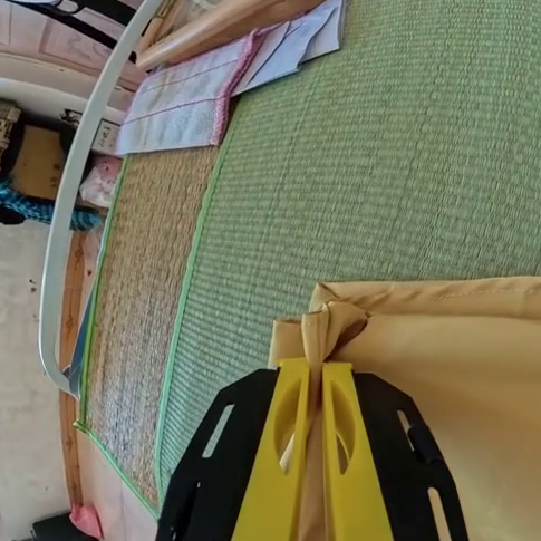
Q1. Estimate how far from the lens the point at (103,174) is.
A1. 167.9cm

Q2. Say the depth of the point at (498,312).
A2. 15.3cm

Q3. Figure out whether the point at (326,225) or the point at (527,177) is nearer the camera.
A3. the point at (527,177)

Q4. closest to cam between the point at (45,382) and the point at (134,277)?
A4. the point at (134,277)

Q5. How far off is the point at (68,528) from whoever took this picture?
A5. 211.8cm

